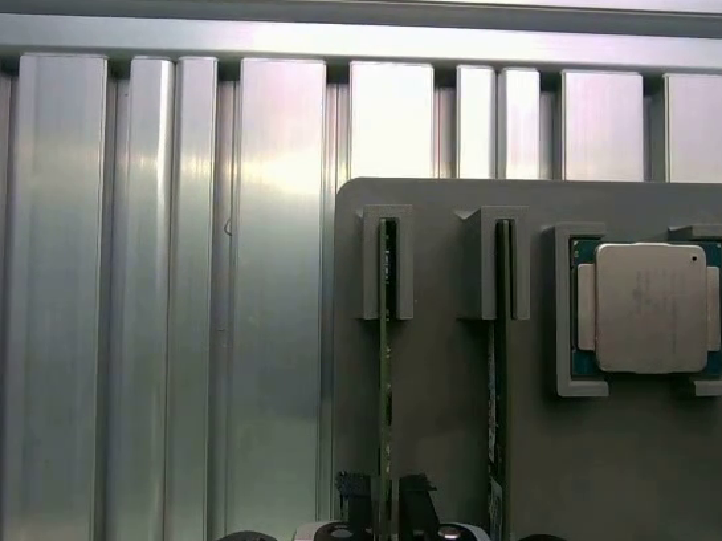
> Measure the spot at pixel (x=545, y=260) to the gray holder located at (x=447, y=410), straight line.
[A] 10.5 centimeters
[B] 6.2 centimeters
B
> At what distance from the camera does the spot at pixel (x=533, y=180) appear?
[A] 18.7 centimeters
[B] 5.5 centimeters
[C] 34.6 centimeters
[D] 10.1 centimeters
A
> From the camera, how far is the gray holder located at (x=447, y=410)?
[A] 9.2 centimeters
[B] 17.8 centimeters
B
> Report the depth value at the spot at pixel (x=204, y=224).
[A] 8.6 centimeters
[B] 90.6 centimeters
[C] 41.3 centimeters
[D] 18.8 centimeters
D
> Please give distance of the spot at pixel (x=615, y=151) from the spot at pixel (x=635, y=500).
[A] 25.7 centimeters
[B] 12.6 centimeters
[C] 52.4 centimeters
B
